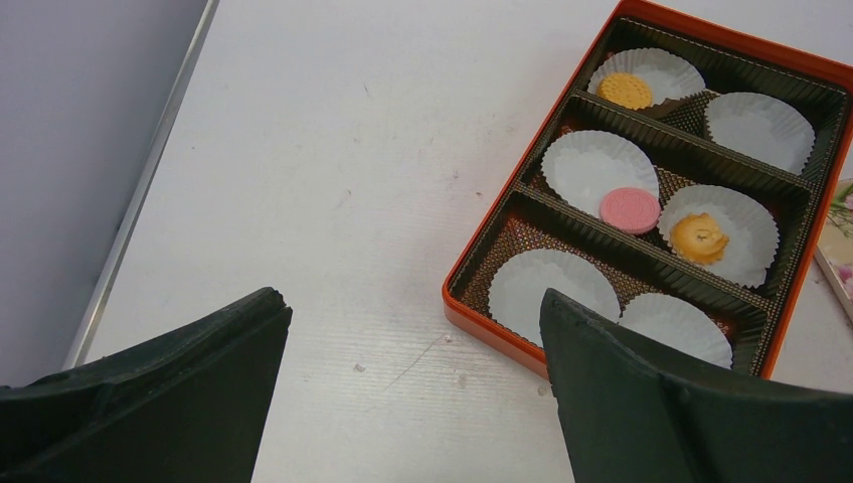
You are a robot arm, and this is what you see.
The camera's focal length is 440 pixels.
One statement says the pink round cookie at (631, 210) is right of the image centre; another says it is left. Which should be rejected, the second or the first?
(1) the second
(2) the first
(1) the second
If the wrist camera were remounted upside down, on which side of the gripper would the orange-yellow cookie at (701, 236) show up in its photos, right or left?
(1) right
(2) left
(2) left
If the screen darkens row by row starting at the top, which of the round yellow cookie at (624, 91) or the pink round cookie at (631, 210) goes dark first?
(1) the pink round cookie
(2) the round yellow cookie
(2) the round yellow cookie
